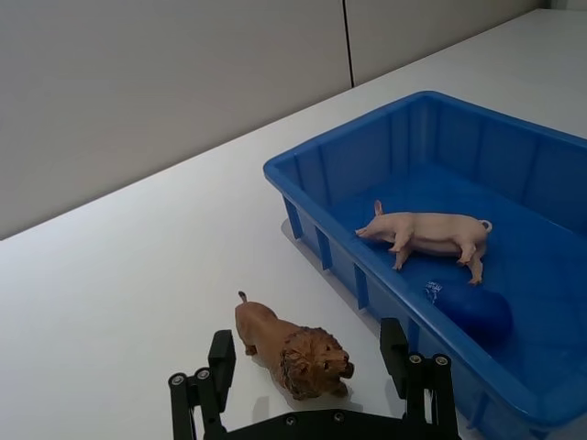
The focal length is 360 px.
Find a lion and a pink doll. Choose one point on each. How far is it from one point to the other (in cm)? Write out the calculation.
Lion: pixel (293, 353), depth: about 16.4 cm
Pink doll: pixel (426, 233), depth: about 25.4 cm
Difference across the image: about 10.6 cm
Depth difference = 25.4 - 16.4 = 9.0 cm
Straight-line distance = sqrt(difference across the image^2 + depth difference^2) = sqrt(10.6^2 + 9.0^2) = 13.9 cm
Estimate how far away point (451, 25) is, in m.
0.599
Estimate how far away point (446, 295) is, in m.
0.198
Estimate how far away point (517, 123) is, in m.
0.263
